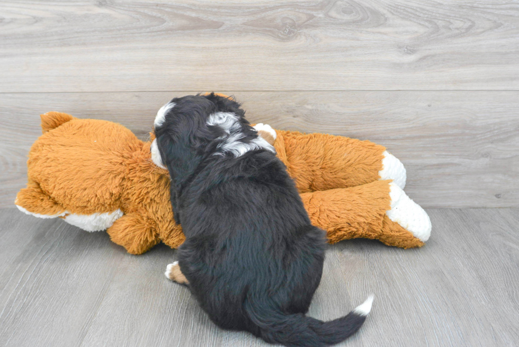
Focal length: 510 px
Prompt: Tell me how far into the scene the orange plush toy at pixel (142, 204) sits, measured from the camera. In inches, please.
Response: about 28.9 in

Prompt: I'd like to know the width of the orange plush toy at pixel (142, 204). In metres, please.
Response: about 0.208 m

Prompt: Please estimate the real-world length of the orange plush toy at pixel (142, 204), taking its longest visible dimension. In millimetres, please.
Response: about 580 mm

